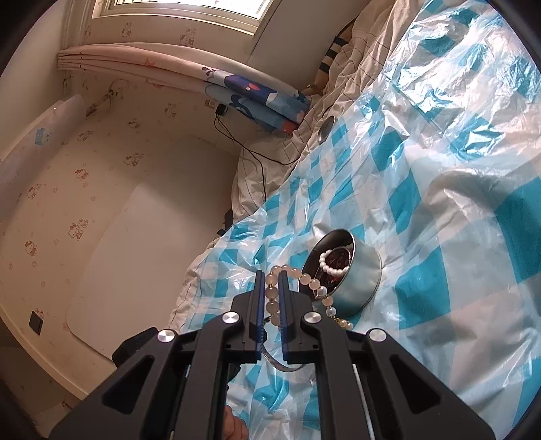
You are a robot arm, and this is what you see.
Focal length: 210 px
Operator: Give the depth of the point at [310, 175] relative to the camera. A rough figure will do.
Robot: approximately 55 centimeters
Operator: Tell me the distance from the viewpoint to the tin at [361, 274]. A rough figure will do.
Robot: approximately 20 centimeters
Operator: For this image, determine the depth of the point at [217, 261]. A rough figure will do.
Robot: approximately 61 centimeters
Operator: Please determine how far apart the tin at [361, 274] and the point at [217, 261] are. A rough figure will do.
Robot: approximately 49 centimeters
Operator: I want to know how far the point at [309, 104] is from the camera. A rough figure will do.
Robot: approximately 76 centimeters
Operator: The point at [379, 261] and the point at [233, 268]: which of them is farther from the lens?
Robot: the point at [233, 268]
